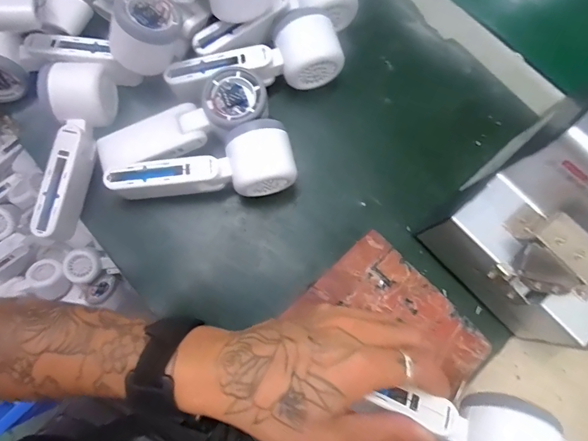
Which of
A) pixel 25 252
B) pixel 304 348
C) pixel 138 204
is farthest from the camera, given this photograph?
pixel 25 252

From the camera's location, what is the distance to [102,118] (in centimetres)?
36.1

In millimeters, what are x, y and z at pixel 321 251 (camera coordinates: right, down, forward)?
(24, 29, 371)

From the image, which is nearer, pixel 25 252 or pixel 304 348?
pixel 304 348

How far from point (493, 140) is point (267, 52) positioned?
0.767ft

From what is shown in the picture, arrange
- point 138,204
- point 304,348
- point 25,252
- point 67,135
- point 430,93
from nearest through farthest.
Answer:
point 304,348 → point 67,135 → point 138,204 → point 430,93 → point 25,252

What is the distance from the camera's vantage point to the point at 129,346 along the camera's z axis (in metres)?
0.25

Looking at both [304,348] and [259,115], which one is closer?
[304,348]

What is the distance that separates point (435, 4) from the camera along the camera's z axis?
43.5cm

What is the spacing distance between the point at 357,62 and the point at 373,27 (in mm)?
43

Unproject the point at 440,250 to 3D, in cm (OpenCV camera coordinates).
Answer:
(13.4, 2.8, 37.4)

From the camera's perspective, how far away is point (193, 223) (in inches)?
14.56

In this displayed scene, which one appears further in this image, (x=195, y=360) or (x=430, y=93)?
(x=430, y=93)

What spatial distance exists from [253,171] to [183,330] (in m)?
0.14

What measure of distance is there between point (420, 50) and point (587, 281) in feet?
0.87

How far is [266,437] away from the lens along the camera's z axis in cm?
23.4

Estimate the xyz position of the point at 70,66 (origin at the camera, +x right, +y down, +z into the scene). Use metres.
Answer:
(-0.202, -0.139, 0.335)

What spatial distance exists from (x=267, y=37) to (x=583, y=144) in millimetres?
276

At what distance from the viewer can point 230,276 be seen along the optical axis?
1.196 feet

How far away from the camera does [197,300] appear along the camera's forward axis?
363 millimetres

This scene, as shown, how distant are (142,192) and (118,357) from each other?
0.15m

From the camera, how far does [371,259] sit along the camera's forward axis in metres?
0.33

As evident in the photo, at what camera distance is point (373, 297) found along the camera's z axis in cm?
32.1
